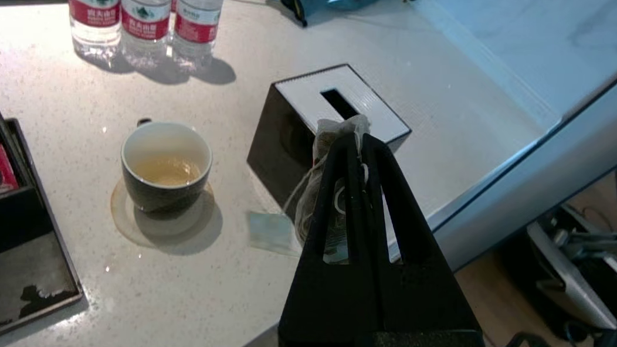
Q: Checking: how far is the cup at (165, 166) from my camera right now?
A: 463 mm
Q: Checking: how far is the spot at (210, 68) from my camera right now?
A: 646 mm
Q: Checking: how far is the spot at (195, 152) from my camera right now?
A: 453 mm
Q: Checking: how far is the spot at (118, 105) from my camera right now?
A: 546 mm
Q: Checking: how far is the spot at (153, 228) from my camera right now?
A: 463 mm
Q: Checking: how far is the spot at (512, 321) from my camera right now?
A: 1494 mm
